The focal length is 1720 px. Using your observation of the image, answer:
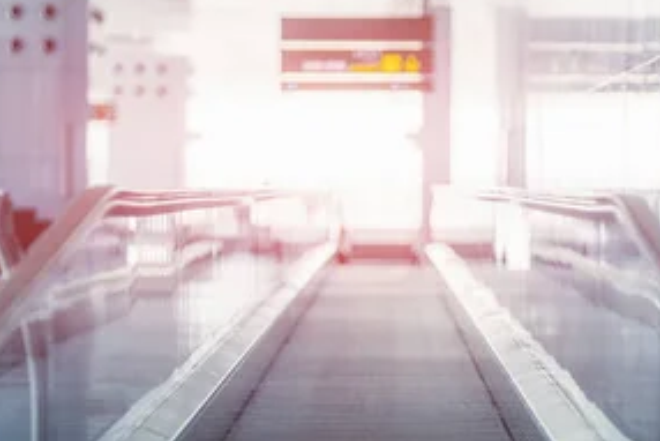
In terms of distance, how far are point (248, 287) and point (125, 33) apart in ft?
85.9

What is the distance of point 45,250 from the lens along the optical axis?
587cm

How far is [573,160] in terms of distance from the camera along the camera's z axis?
57.5ft

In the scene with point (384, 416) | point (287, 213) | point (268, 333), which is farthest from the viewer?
point (287, 213)

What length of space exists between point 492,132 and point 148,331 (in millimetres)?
17737

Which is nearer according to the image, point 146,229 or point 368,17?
point 146,229

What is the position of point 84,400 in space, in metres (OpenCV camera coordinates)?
(-1.52, 1.11, 10.69)

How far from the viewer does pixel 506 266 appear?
17060mm

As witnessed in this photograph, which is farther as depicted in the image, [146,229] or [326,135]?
[326,135]

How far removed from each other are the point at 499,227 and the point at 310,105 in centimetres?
1913

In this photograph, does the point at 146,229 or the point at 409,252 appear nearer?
the point at 146,229

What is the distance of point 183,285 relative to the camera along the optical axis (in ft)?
47.8

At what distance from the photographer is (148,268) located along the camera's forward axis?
1375cm

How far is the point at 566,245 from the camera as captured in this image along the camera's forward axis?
13022 millimetres

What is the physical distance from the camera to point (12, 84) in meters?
27.7

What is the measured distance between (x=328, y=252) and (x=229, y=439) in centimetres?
1819

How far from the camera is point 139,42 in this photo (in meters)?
42.8

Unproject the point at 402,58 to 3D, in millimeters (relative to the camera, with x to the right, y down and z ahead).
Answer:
(1266, -2804, 30067)

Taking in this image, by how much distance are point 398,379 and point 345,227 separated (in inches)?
887

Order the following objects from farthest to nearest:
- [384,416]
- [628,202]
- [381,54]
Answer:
[381,54] > [384,416] > [628,202]

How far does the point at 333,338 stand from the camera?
14.1 metres

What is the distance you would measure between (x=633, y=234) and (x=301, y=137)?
106 ft

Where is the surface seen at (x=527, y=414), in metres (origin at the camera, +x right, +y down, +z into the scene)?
(1.01, 1.00, 8.79)
